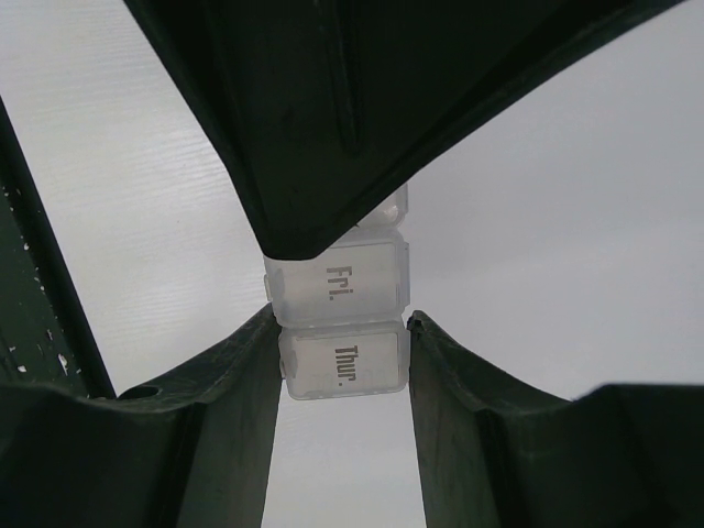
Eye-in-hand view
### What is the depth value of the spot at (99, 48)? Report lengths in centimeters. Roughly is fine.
approx. 27 centimeters

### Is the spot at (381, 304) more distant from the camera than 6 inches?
no

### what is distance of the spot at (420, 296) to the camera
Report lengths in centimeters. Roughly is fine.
approx. 36 centimeters

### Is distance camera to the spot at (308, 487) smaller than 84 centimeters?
yes

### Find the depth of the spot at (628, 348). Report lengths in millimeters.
approx. 412 millimeters

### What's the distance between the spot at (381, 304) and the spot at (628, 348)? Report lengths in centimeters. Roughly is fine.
approx. 39 centimeters

